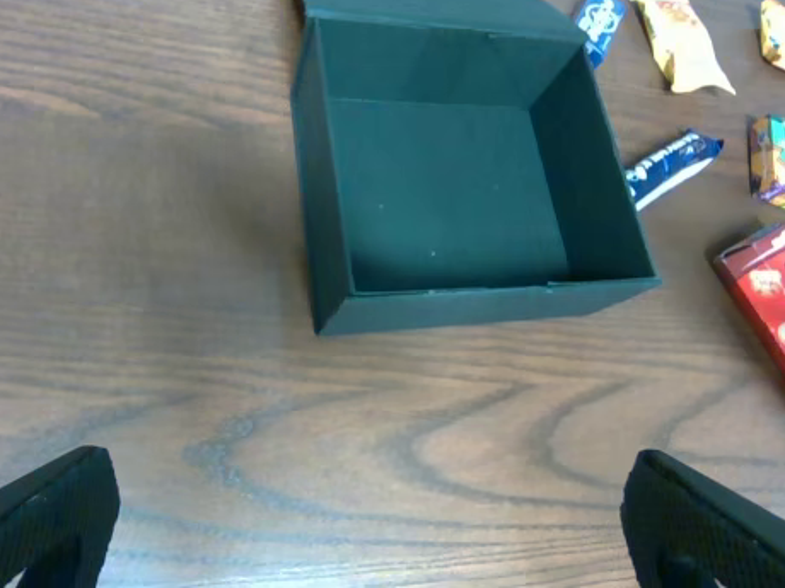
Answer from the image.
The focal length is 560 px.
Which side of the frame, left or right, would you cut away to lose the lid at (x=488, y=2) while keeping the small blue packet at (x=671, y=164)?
left
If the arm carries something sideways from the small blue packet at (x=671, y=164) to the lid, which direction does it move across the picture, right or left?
left
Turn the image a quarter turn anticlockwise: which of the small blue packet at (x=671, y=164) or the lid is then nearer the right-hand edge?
the small blue packet
